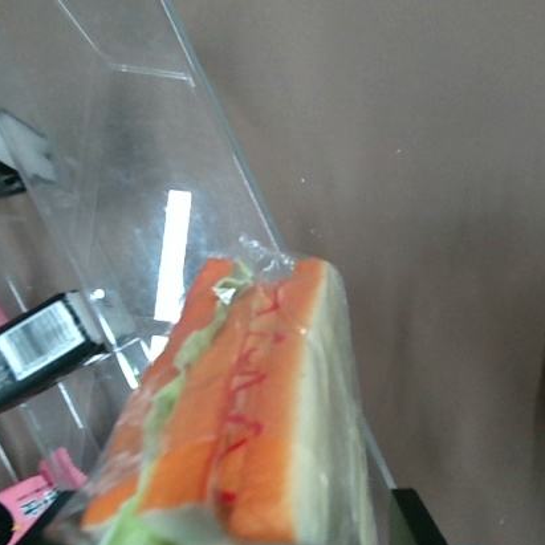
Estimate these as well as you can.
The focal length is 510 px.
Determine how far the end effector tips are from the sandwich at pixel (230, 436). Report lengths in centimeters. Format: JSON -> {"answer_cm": 6.2}
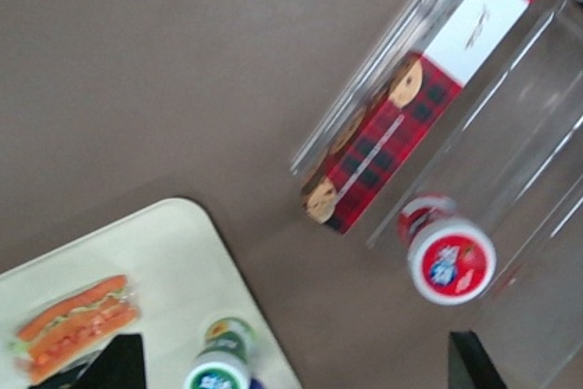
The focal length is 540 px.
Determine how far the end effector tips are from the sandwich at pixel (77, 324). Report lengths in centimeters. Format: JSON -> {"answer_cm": 39.9}
